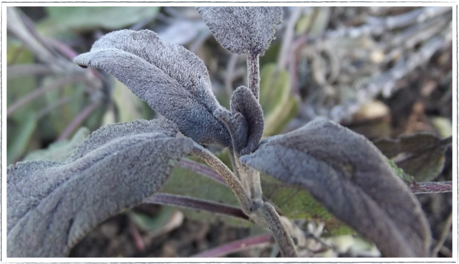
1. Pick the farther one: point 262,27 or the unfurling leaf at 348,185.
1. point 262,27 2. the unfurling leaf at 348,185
1. point 262,27
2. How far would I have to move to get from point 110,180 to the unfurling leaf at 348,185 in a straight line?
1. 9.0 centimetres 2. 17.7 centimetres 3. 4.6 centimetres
3. 4.6 centimetres
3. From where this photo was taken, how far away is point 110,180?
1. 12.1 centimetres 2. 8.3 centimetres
2. 8.3 centimetres
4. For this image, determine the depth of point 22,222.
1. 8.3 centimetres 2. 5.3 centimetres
1. 8.3 centimetres
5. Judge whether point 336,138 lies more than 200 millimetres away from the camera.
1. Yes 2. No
2. No
